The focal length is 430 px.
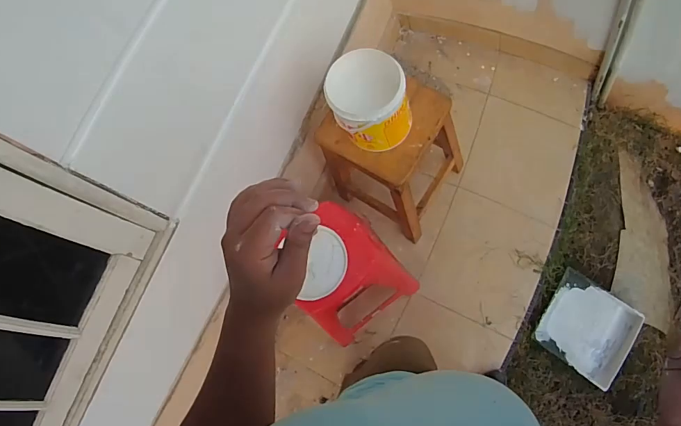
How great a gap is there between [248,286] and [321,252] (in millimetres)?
686

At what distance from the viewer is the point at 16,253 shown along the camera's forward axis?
151.1 centimetres

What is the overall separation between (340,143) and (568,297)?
92.1 centimetres

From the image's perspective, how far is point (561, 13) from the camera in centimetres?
115.1

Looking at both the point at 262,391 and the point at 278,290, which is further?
the point at 262,391

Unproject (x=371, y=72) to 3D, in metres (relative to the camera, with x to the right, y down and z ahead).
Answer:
(0.089, -0.347, 1.044)

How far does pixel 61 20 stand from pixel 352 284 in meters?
0.83

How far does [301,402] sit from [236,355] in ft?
3.73

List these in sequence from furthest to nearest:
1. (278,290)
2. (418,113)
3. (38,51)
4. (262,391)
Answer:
(418,113)
(38,51)
(262,391)
(278,290)

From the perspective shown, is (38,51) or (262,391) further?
(38,51)

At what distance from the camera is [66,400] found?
2.440 feet

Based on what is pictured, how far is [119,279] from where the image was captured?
31.70 inches

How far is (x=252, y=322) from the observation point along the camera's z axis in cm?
36.9

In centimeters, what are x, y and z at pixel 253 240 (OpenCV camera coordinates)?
(-6.9, 2.2, 33.8)

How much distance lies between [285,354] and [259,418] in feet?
3.52

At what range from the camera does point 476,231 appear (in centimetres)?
137.6

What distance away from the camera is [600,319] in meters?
1.22

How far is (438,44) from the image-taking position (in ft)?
5.14

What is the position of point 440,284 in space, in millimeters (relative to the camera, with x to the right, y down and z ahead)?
(329, 223, 1349)

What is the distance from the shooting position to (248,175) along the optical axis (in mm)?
1081

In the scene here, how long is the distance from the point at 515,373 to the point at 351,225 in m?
0.78

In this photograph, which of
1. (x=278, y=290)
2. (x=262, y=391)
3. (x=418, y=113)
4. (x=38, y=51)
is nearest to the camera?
(x=278, y=290)
